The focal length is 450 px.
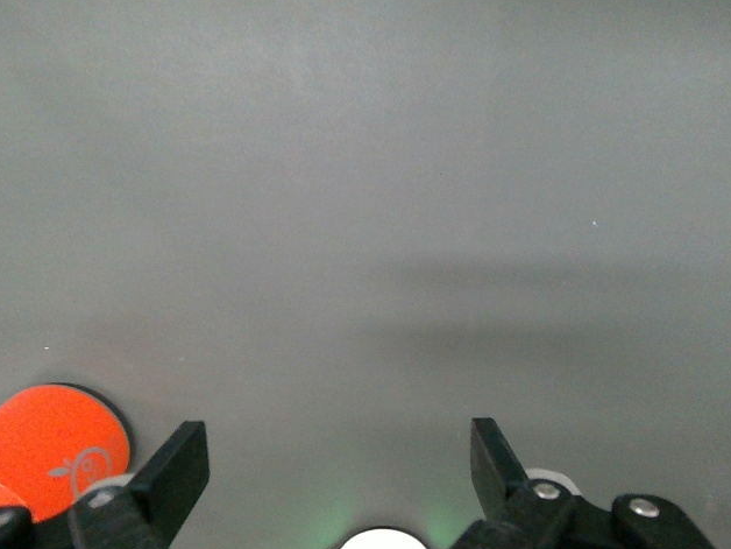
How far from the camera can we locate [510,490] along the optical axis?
4.45 inches

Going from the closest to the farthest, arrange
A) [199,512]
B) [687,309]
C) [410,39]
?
[410,39] < [687,309] < [199,512]

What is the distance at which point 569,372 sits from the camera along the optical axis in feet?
1.91

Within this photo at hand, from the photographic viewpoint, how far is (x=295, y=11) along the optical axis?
473 millimetres

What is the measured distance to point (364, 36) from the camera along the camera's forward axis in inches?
18.79

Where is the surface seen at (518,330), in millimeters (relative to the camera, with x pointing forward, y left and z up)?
(567, -194, -71)

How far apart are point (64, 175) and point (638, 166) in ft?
2.19

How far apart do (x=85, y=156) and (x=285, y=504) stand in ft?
1.78

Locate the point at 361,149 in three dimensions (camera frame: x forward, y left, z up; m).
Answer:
(0.512, 0.004, 0.141)

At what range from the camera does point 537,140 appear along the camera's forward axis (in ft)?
1.64

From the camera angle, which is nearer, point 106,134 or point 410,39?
point 410,39

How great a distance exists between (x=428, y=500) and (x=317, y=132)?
20.96 inches

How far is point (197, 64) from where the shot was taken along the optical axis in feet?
1.62

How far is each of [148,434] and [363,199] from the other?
45.7 cm

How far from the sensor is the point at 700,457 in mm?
609

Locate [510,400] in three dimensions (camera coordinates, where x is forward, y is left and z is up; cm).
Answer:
(59.7, -19.4, -16.8)

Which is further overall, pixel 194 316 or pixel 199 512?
pixel 199 512

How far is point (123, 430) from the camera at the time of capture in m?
0.63

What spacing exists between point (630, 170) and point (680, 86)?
0.312 ft

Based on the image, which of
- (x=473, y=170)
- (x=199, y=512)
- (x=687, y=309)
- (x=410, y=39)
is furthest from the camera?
(x=199, y=512)

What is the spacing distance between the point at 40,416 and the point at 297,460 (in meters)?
0.33

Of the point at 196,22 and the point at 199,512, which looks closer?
the point at 196,22

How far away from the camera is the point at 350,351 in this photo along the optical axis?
23.15 inches
